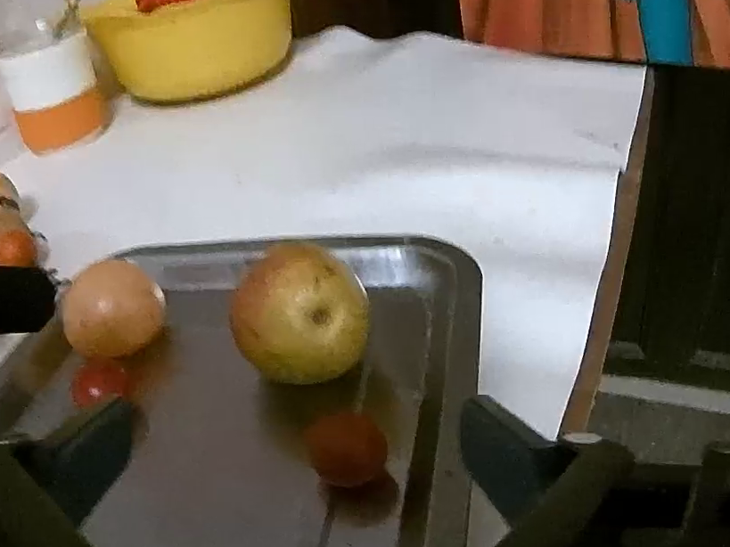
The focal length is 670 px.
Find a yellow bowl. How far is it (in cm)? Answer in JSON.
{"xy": [216, 44], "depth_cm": 54.0}
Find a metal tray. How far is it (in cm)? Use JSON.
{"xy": [221, 498], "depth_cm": 21.9}
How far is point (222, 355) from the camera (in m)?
0.287
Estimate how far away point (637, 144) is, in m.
0.386
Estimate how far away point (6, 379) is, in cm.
27.7
